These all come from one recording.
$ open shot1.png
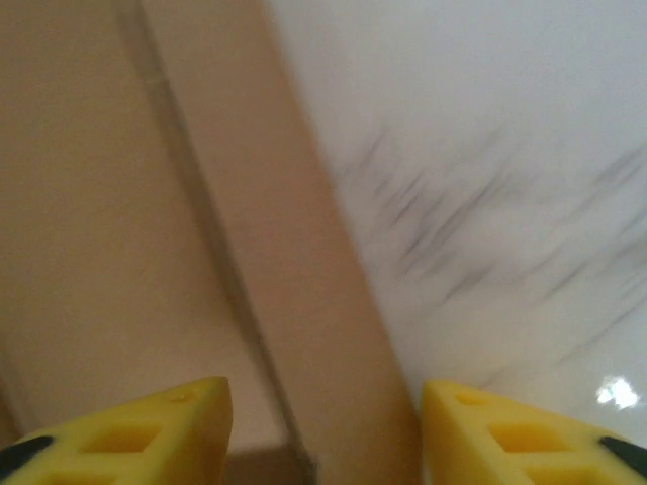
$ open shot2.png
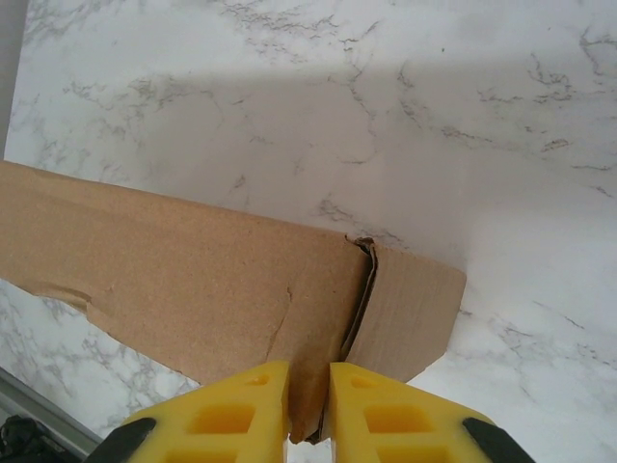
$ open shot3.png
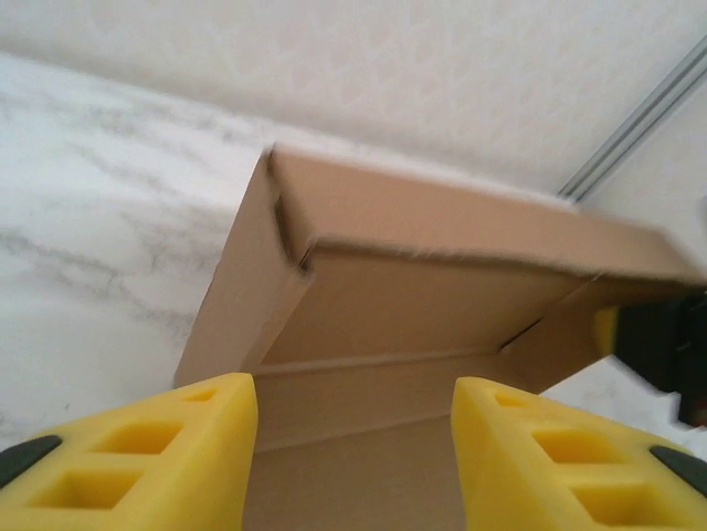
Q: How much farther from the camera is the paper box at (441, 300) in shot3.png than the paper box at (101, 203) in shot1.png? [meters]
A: 0.134
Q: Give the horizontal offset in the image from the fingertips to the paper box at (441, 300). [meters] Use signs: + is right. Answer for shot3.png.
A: 0.049
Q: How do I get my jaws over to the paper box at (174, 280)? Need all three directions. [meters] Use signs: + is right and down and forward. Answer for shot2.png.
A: (-0.044, -0.007, 0.035)
